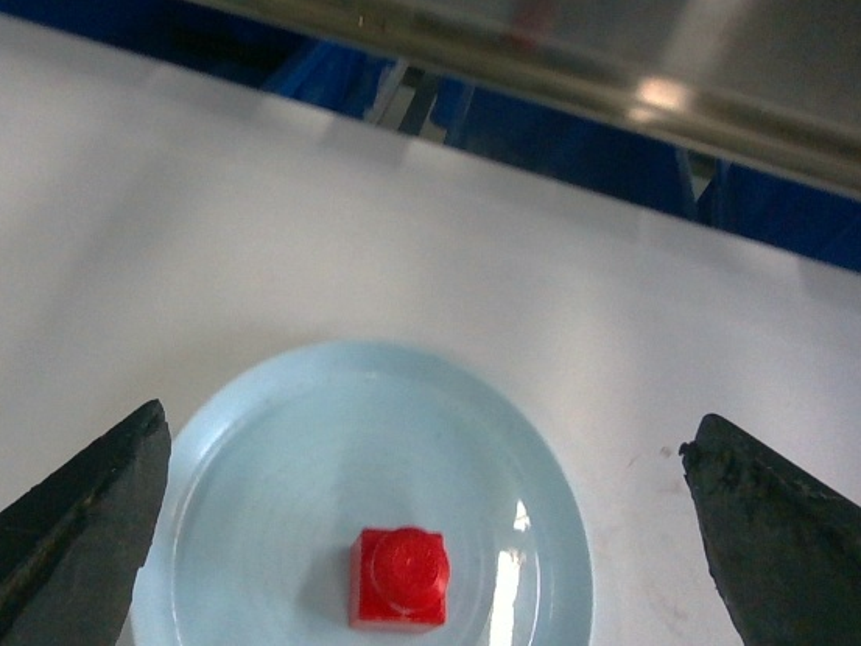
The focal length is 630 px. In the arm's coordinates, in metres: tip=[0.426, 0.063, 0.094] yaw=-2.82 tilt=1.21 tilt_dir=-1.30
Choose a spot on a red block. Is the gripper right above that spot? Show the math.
Red block: pixel (400, 575)
Spot straight below the gripper: (334, 631)
Error right in the picture ≈ 0.016 m
Error up in the picture ≈ 0.007 m
Picture right, in the arm's axes = (cos(yaw), sin(yaw)) = (cos(-2.82), sin(-2.82)) = (-0.949, -0.316)
Picture up, in the arm's axes = (-sin(yaw), cos(yaw)) = (0.316, -0.949)
Move = error right * picture right + error up * picture up = 0.016 * (-0.949, -0.316) + 0.007 * (0.316, -0.949) = (-0.013, -0.012) m
Goal = tip + move = (0.426, 0.063) + (-0.013, -0.012) = (0.413, 0.051) m
Length of the move = sqrt((-0.013)^2 + (-0.012)^2) = 0.018 m
Lined up (within 0.02 m)? 0.018 < 0.02, so yes
